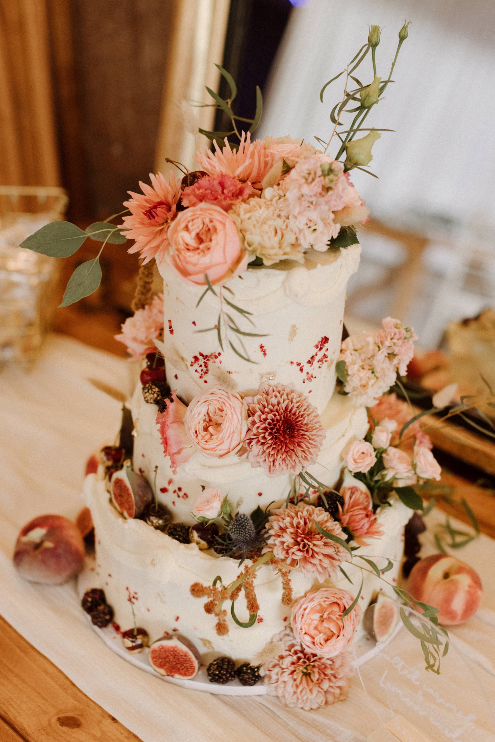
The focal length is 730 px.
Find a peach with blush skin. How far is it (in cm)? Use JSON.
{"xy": [447, 587], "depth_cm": 68.7}
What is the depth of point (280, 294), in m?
0.51
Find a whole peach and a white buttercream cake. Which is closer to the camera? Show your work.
Whole peach: at (49, 550), depth ≈ 68.4 cm
White buttercream cake: at (247, 488), depth ≈ 57.2 cm
Comparison: 57.2 < 68.4
Closer to the camera: white buttercream cake
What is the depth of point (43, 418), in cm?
95.8
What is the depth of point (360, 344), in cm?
61.9
